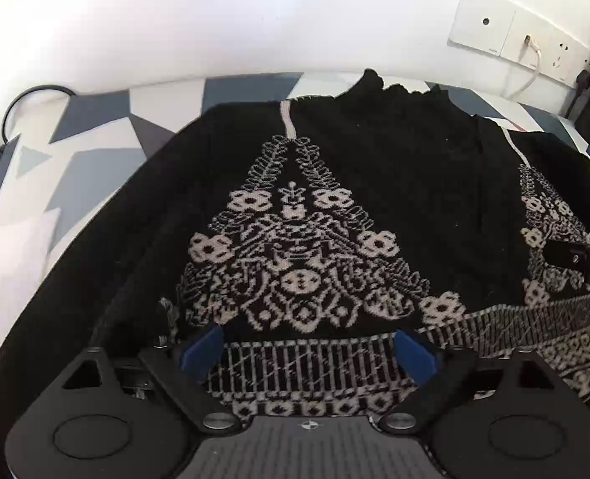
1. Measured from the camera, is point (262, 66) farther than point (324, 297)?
yep
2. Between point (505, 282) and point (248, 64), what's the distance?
around 34 cm
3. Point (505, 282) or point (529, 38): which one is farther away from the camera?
point (529, 38)
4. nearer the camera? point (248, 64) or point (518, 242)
point (518, 242)
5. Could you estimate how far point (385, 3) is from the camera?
around 27 cm
